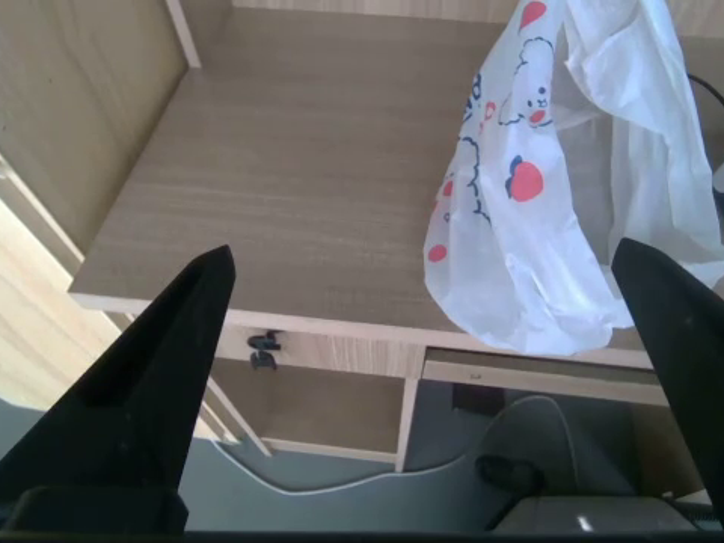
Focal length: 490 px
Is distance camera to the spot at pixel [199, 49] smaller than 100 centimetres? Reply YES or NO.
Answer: YES.
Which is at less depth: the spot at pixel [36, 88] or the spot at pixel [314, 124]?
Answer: spot at pixel [36, 88]
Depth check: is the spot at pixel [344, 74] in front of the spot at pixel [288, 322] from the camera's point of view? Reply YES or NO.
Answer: NO.
